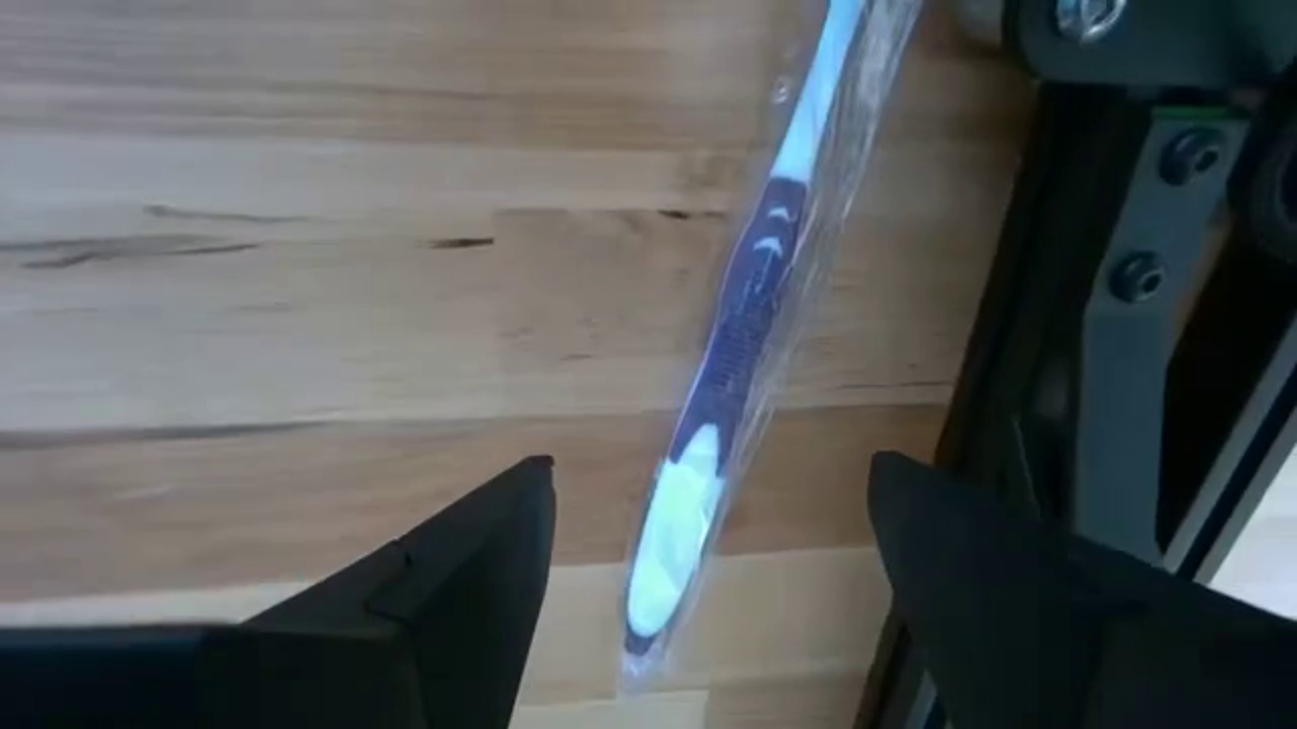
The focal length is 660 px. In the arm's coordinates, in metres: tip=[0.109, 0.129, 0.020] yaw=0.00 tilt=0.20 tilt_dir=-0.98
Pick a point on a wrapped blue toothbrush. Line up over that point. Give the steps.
Wrapped blue toothbrush: at (740, 333)
Going straight down, the gripper lands at: (694, 368)
Error right in the picture ~ 0.009 m
Error up in the picture ~ 0.008 m
Picture right, in the arm's axes = (cos(yaw), sin(yaw)) = (cos(0.00), sin(0.00)) = (1.000, 0.000)
Picture up, in the arm's axes = (-sin(yaw), cos(yaw)) = (0.000, 1.000)
Move = error right * picture right + error up * picture up = 0.009 * (1.000, 0.000) + 0.008 * (0.000, 1.000) = (0.009, 0.008) m
Goal = tip + move = (0.109, 0.129) + (0.009, 0.008) = (0.118, 0.137) m
Length of the move = sqrt(0.009**2 + 0.008**2) = 0.012 m
Lined up to begin with (within 0.02 m)? 0.012 < 0.02, so yes
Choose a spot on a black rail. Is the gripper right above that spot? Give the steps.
Black rail: at (1135, 304)
Going straight down, the gripper lands at: (694, 368)
Error right in the picture ~ 0.072 m
Error up in the picture ~ 0.024 m
Picture right, in the arm's axes = (cos(yaw), sin(yaw)) = (cos(0.00), sin(0.00)) = (1.000, 0.000)
Picture up, in the arm's axes = (-sin(yaw), cos(yaw)) = (0.000, 1.000)
Move = error right * picture right + error up * picture up = 0.072 * (1.000, 0.000) + 0.024 * (0.000, 1.000) = (0.072, 0.024) m
Goal = tip + move = (0.109, 0.129) + (0.072, 0.024) = (0.181, 0.153) m
Length of the move = sqrt(0.072**2 + 0.024**2) = 0.076 m
Lined up (within 0.02 m)? 0.076 >= 0.02, so no
